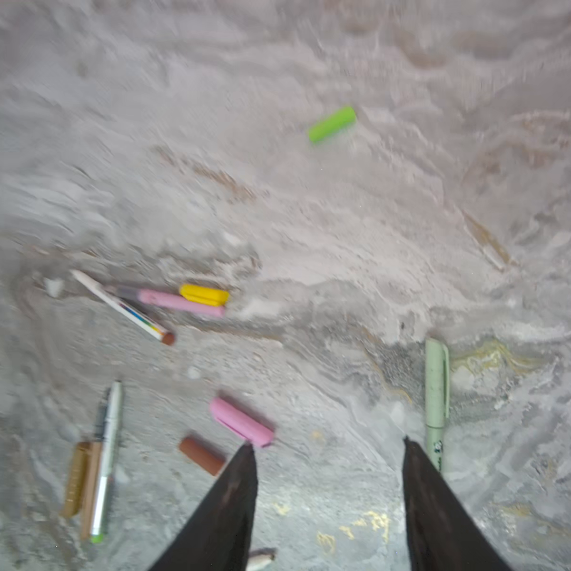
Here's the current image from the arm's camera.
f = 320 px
Prompt: Told to pick the object farther left in the photo, which should the robot choose: the white pen at x=113, y=415 or the yellow cap at x=208, y=296?
Response: the white pen

Prompt: An instruction says 'move ___ from the white pen at x=113, y=415 to reach the pink cap at x=230, y=417' in the camera's view. Which word would make it wrong, left or right?
Response: left

Prompt: With a dark bar growing down from the image's top, would the pink cap at x=230, y=417 stay uncovered longer than the pink pen at x=167, y=300?
Response: yes

Prompt: Suppose the wrist-camera picture is spun 180 degrees. Of the white pen at x=113, y=415 or the yellow cap at x=208, y=296, which ends up closer to the image's bottom?
Response: the yellow cap

